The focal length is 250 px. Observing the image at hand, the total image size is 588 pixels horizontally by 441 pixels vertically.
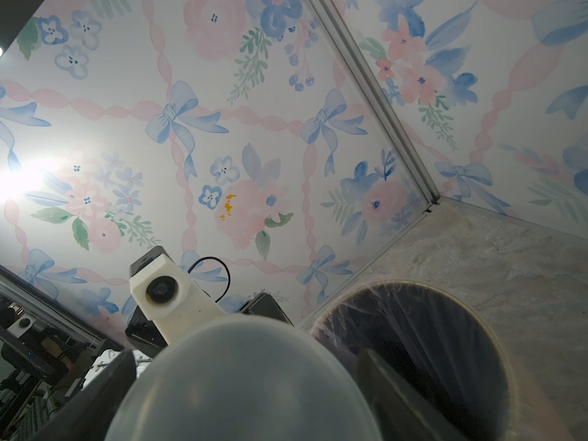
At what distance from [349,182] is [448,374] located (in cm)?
48.6

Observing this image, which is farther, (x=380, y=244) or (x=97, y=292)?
(x=380, y=244)

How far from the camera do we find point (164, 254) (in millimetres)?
167

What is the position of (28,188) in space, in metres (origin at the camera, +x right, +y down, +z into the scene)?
(-0.615, -0.069, 0.487)

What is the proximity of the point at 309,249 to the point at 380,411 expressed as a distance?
699mm

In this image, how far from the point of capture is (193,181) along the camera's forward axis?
0.601 metres

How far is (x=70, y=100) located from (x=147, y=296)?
22.05 inches

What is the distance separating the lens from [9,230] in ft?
1.657

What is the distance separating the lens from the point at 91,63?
456 mm

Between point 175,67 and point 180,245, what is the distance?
0.401 metres

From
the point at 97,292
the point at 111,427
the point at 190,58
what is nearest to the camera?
the point at 111,427

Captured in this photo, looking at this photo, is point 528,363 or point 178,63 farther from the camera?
point 178,63

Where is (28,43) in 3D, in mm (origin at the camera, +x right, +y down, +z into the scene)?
(-516, -324, 410)

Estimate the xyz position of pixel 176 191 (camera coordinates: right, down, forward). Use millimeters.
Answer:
(-300, -69, 594)

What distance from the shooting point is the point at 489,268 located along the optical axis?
23.15 inches

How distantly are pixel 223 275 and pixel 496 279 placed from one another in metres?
0.623

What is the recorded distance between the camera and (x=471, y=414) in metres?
0.385

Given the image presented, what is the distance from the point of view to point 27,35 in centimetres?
40.6

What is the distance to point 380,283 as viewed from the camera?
38.2cm

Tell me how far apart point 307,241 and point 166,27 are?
0.605 metres

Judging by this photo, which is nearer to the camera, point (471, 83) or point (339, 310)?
point (339, 310)

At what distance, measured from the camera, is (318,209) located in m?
0.755

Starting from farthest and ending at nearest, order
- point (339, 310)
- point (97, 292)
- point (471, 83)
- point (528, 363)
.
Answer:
1. point (97, 292)
2. point (471, 83)
3. point (528, 363)
4. point (339, 310)
